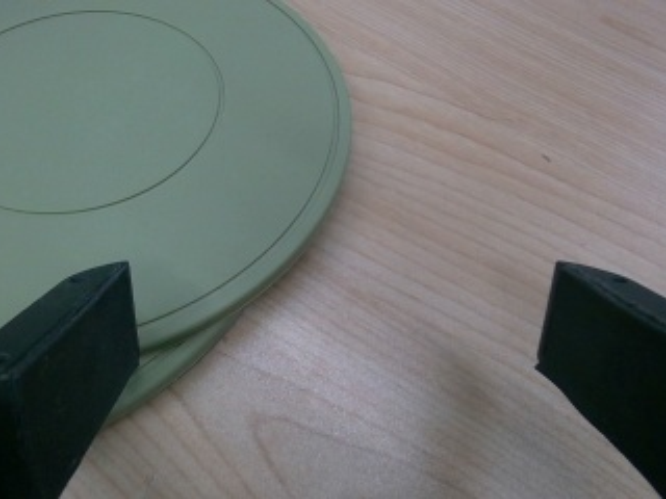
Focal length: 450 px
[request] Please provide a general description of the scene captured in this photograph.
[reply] Two round, flat green objects resembling plates or lids are stacked, slightly offset, on a light wood-grain surface. The dark jaws of a gripper are visible at the left and right edges of the view. The jaws are open, and nothing is held between them.
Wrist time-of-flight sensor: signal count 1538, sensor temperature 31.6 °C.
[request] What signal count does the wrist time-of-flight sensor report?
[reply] The sensor reports a signal count of 1538.
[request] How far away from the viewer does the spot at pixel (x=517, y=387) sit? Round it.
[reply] 12 cm.
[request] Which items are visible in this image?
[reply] The image shows two stacked round green objects, a wood-grain surface and two dark gripper jaws.
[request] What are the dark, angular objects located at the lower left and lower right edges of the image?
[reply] They are the jaws of the gripper.
